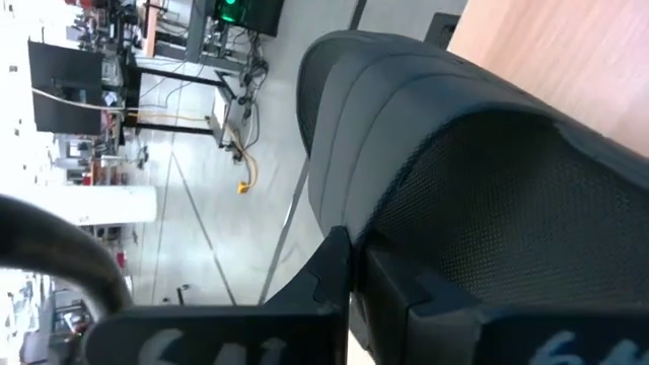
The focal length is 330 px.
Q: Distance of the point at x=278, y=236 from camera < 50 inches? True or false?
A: false
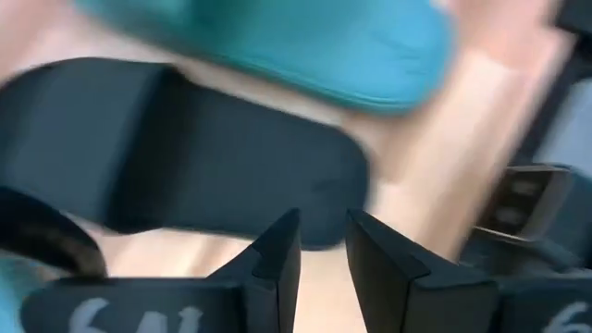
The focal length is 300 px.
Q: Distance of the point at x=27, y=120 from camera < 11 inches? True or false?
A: true
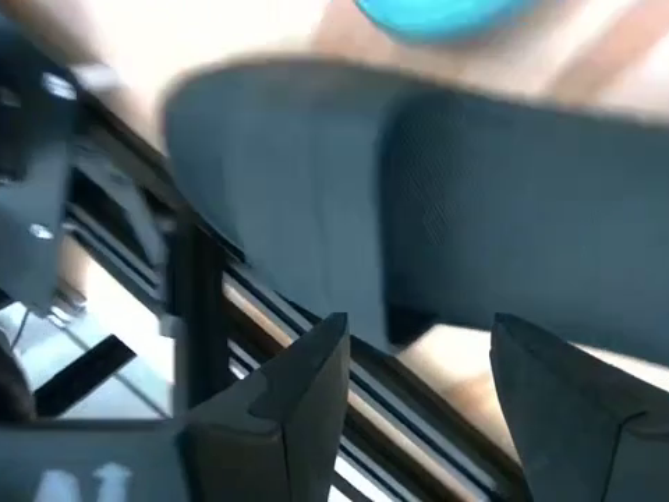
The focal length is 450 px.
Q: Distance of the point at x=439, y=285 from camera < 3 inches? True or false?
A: false
